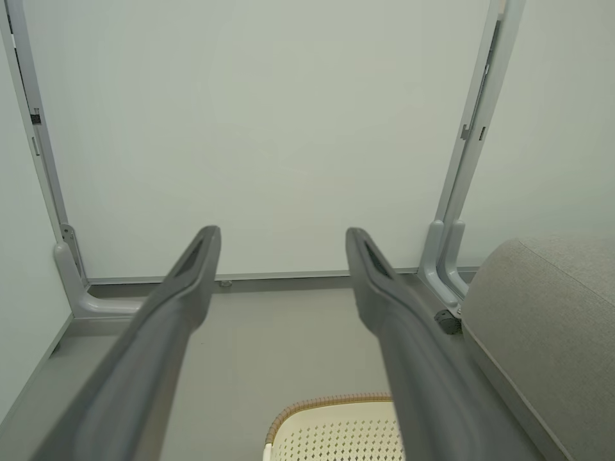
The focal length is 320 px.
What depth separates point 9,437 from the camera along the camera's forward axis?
486mm

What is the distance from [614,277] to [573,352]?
0.133 meters

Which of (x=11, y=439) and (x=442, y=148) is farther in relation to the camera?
(x=442, y=148)

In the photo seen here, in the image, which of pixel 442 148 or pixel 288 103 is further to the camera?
pixel 442 148

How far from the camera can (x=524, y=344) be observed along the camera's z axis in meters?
0.567

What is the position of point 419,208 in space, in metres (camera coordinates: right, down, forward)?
(0.300, -0.061, 0.883)

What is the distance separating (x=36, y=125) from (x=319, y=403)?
0.743m

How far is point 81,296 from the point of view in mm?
638

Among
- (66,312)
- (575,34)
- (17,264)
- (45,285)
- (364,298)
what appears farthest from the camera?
(575,34)

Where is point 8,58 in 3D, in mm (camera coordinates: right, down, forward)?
(-474, -275, 425)

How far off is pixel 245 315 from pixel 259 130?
472 millimetres

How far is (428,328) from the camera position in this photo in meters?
0.075

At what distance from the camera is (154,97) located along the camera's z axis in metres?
0.609

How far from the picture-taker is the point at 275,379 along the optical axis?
67.1 cm

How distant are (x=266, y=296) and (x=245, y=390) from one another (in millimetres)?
298

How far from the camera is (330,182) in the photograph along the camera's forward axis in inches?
31.04

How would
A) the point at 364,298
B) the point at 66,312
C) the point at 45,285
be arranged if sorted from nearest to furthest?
the point at 364,298
the point at 45,285
the point at 66,312

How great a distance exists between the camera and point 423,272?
0.952m

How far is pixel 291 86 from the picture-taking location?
666 mm

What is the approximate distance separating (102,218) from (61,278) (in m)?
0.164

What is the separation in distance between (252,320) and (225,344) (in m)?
0.101

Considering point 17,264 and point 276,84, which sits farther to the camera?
point 276,84

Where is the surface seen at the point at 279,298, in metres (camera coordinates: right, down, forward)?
(-0.079, 0.194, 0.898)
